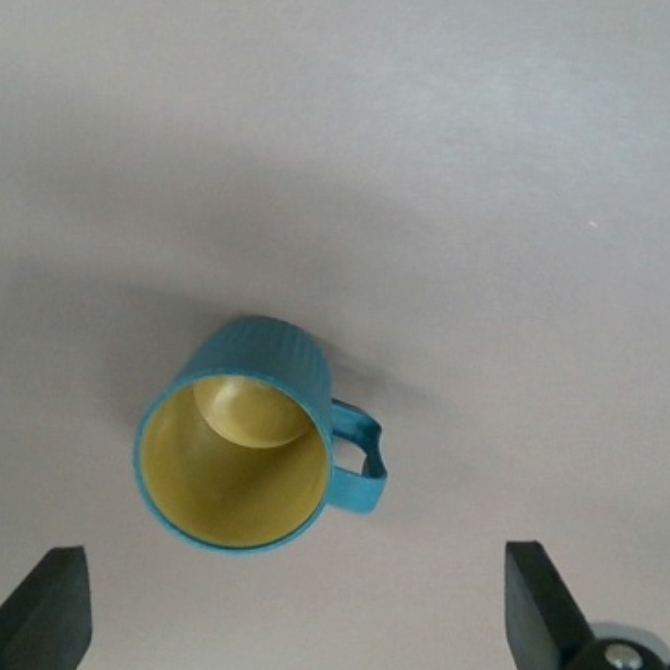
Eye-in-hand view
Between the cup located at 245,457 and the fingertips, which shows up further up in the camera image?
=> the cup located at 245,457
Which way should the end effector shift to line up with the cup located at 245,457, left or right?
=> left
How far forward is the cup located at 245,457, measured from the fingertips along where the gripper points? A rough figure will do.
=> approx. 0.20 metres
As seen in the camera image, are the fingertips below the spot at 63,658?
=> no
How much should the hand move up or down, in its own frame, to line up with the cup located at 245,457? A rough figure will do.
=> down by 0.05 metres
